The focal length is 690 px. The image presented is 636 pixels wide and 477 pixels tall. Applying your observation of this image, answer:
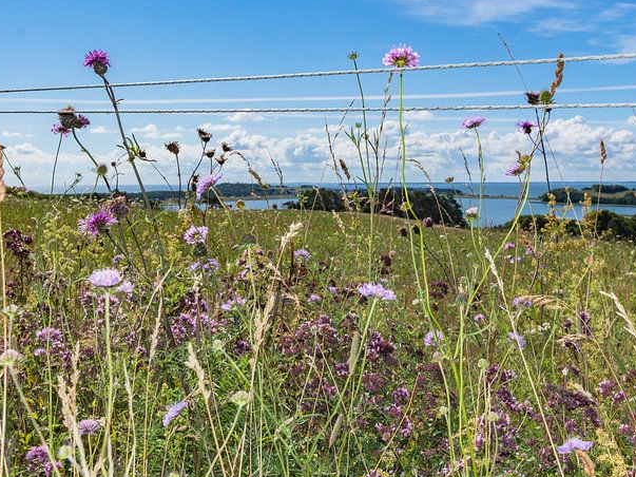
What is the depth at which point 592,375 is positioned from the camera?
2.61 m

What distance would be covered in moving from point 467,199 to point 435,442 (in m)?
1.80

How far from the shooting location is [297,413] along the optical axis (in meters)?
1.87

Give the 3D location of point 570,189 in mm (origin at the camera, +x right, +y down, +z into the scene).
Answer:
(1405, -273, 3791)

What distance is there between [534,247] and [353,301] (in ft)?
2.57

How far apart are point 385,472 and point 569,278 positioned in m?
2.39

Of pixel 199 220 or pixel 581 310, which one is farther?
pixel 199 220

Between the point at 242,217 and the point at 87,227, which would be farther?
the point at 242,217

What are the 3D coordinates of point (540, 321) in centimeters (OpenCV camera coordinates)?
(103, 38, 316)

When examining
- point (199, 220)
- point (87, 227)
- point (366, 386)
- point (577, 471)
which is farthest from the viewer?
point (199, 220)

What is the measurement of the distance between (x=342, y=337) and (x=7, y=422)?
111cm

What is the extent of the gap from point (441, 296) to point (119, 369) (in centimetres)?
161

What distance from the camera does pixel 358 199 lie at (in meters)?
3.39

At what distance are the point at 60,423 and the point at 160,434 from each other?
1.09 ft

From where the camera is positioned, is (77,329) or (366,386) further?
(77,329)

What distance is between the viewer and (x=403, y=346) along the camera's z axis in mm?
2549

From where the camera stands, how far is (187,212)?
10.1 ft

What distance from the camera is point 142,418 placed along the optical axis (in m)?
2.12

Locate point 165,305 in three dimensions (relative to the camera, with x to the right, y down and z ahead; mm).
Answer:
(-491, 215, 2225)

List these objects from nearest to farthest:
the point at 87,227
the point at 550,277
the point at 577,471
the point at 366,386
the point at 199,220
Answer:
the point at 577,471
the point at 366,386
the point at 87,227
the point at 550,277
the point at 199,220

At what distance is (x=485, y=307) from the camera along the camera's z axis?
307 centimetres

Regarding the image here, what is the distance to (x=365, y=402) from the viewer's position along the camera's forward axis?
6.93 ft

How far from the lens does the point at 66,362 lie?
235 centimetres
